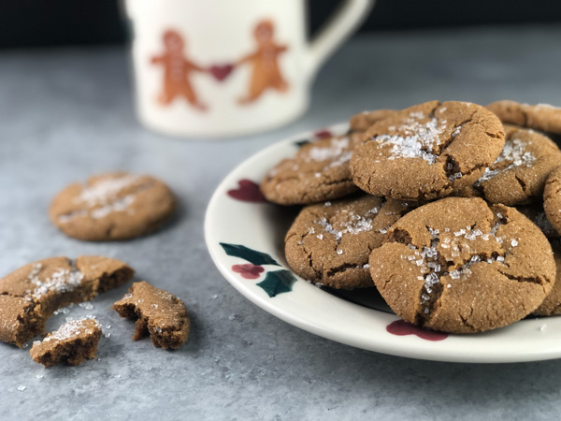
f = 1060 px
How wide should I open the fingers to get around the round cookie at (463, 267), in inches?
Around 2.7 in.
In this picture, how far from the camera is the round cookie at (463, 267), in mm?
Around 398 mm.
